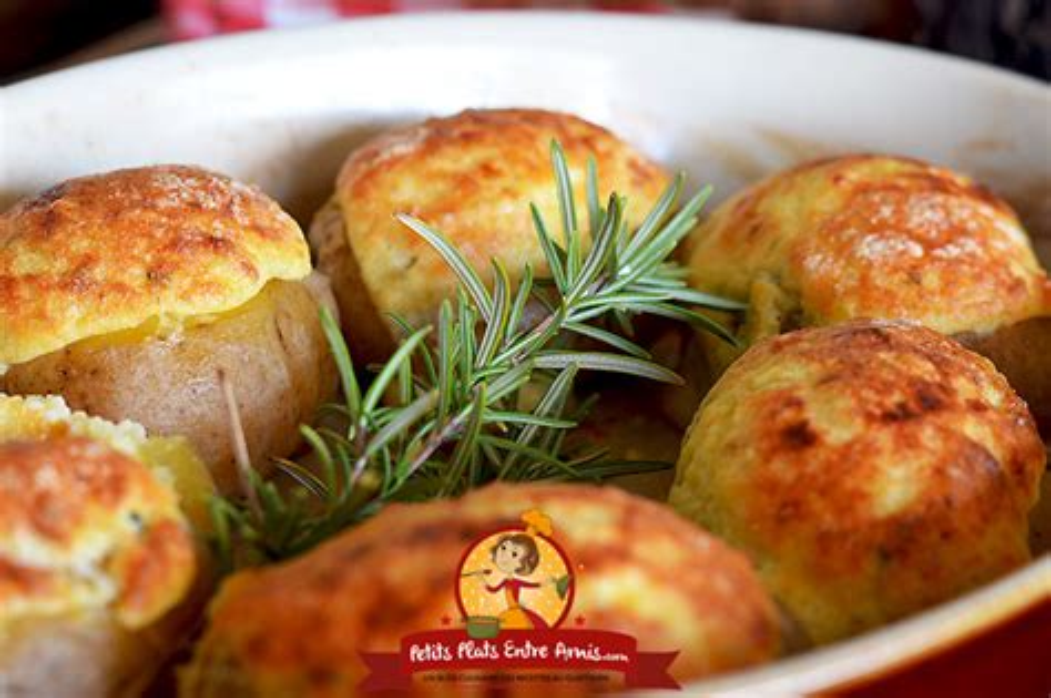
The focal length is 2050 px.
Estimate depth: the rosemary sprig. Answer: Depth: 34.0 centimetres.
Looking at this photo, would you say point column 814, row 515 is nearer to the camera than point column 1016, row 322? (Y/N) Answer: Y
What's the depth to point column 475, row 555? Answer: Its depth is about 27.8 centimetres.
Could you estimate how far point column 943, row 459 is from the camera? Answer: It's roughly 30.7 centimetres from the lens.
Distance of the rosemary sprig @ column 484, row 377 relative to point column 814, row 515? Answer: Roughly 6.5 centimetres in a straight line.
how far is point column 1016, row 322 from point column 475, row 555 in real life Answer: Around 13.4 centimetres.
